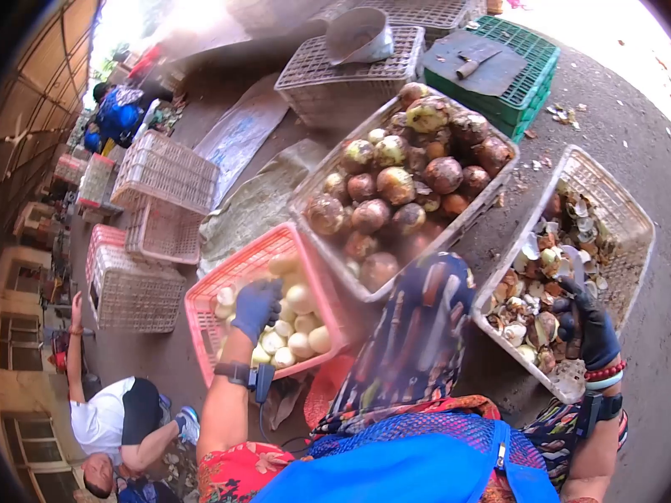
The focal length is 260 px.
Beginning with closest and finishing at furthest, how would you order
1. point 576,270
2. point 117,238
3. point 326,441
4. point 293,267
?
point 576,270
point 326,441
point 293,267
point 117,238

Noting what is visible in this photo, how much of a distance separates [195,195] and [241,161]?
0.290m

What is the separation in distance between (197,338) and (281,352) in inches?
11.97

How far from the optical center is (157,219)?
1.148 metres

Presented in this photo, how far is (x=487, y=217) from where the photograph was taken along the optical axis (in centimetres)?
72.1

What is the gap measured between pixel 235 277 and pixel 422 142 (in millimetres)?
687

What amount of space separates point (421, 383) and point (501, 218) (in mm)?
648

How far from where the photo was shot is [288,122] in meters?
1.142

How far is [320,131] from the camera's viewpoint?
104.1 centimetres

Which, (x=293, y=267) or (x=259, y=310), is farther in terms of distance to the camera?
(x=293, y=267)

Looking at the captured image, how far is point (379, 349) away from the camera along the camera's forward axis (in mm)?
336

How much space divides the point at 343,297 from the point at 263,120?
106.9 centimetres

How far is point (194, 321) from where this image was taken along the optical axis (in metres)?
0.768

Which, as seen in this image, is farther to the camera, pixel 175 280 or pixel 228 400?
pixel 175 280

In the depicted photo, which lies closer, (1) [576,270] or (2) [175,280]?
(1) [576,270]

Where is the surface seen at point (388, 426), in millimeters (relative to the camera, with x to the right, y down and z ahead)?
(61, 206, 250)

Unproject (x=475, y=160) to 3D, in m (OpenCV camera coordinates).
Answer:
(0.322, -0.218, 0.512)

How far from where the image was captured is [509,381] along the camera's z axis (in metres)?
0.577

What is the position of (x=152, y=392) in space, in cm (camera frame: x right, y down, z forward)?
(-103.8, 75.5, 100.9)

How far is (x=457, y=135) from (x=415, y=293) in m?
0.411

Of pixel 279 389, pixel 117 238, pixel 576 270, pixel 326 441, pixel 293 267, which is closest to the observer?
pixel 576 270

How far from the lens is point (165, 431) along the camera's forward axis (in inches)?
33.71

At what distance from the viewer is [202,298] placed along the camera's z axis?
2.721 feet
